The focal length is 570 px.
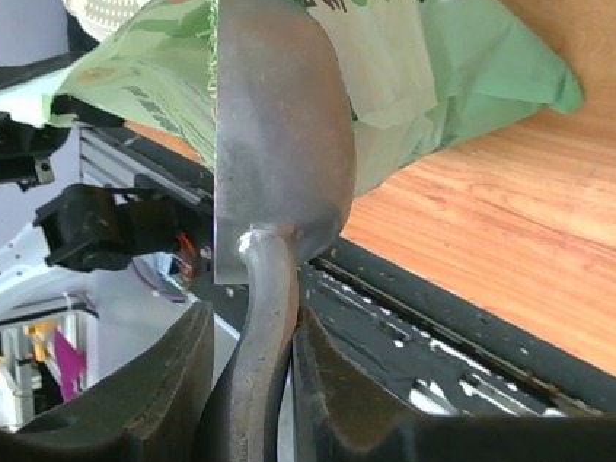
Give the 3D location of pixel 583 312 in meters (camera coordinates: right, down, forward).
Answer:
(0.157, 0.047, 0.329)

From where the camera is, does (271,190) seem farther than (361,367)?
No

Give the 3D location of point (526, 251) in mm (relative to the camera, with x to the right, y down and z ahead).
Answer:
(132, 13, 350)

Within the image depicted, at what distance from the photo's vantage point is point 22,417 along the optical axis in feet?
4.609

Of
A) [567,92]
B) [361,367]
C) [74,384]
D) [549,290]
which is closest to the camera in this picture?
[567,92]

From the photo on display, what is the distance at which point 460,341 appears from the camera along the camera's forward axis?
1.363 feet

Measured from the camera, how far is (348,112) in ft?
0.527

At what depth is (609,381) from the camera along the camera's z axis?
1.098 ft

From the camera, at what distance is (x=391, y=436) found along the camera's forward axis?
0.040m

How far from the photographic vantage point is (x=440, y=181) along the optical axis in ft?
1.276

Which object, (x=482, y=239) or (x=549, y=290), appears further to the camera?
(x=482, y=239)

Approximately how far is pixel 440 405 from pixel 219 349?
0.296 meters

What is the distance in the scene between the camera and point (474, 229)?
0.375 meters

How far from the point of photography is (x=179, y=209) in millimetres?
649

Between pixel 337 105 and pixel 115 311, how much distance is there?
803mm

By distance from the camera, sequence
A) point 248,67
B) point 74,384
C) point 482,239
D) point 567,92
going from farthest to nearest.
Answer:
point 74,384 → point 482,239 → point 567,92 → point 248,67

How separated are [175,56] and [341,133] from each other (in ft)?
0.197

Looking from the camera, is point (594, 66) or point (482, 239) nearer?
point (594, 66)

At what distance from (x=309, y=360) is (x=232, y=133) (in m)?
0.063

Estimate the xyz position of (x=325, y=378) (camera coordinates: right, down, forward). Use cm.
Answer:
(0.3, 2.4, 9.4)

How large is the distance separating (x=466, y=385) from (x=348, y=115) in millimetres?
292

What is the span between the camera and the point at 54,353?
103.2cm

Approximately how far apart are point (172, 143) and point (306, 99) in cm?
54.0
